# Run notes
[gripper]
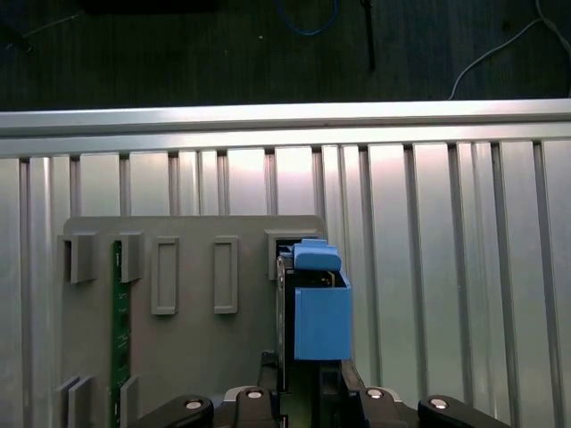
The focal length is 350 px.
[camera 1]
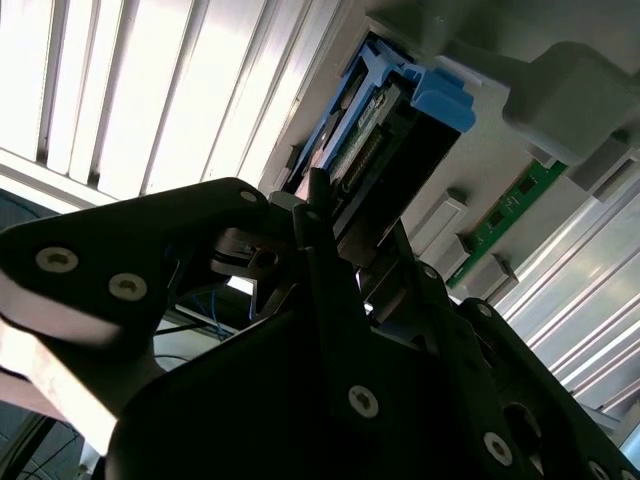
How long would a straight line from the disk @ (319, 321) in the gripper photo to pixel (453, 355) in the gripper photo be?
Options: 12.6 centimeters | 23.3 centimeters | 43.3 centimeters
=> 23.3 centimeters
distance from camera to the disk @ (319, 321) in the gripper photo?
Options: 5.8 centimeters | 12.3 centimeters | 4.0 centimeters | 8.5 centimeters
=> 12.3 centimeters
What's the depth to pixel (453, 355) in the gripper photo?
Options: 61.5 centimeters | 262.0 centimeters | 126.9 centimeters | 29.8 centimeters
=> 29.8 centimeters
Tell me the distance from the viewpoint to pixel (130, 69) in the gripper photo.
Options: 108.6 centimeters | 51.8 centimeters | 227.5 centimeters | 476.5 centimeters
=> 108.6 centimeters
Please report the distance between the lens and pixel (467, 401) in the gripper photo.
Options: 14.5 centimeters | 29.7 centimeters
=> 29.7 centimeters
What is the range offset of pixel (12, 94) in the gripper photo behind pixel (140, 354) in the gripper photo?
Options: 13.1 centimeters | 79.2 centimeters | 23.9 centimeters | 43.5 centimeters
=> 79.2 centimeters
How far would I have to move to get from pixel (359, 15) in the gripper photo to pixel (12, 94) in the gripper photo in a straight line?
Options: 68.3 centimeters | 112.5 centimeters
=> 112.5 centimeters
